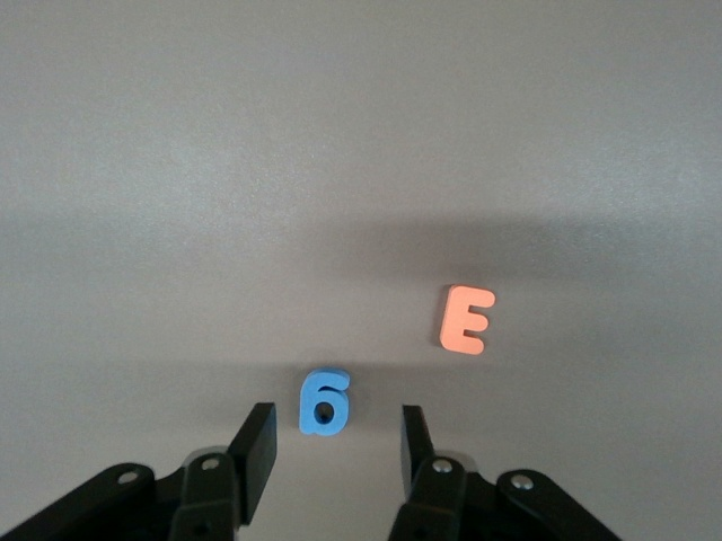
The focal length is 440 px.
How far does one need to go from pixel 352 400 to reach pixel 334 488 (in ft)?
0.161

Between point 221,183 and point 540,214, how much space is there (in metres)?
0.153

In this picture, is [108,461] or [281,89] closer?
[281,89]

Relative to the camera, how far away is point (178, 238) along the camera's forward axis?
0.211 metres

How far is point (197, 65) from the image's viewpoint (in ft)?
0.658

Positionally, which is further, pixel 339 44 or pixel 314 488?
pixel 314 488

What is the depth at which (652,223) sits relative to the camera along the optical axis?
0.208m

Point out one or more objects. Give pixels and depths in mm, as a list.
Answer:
- blue letter (325, 402): 219 mm

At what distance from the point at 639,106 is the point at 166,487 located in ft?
0.790

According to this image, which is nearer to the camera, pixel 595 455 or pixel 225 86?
pixel 225 86

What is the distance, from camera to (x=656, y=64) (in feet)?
0.654

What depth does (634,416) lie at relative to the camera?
0.221 meters

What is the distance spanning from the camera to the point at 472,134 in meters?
0.204

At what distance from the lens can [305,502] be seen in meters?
0.228

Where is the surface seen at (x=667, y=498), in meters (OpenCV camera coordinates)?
(0.158, 0.117, 0.226)

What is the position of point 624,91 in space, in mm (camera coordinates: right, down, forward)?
(121, -85, 201)

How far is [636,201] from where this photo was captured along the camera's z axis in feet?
0.680

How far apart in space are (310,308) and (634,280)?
0.521 feet
